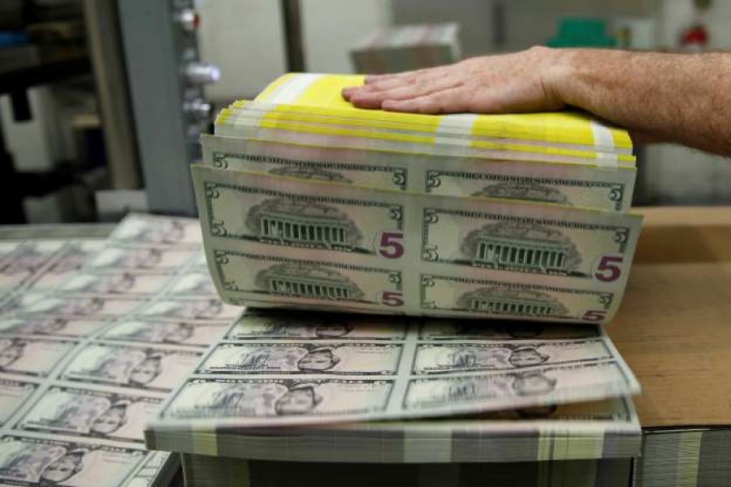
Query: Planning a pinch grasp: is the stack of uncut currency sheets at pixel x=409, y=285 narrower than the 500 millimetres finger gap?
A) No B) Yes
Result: B)
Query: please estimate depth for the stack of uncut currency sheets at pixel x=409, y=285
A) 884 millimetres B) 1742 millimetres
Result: A)
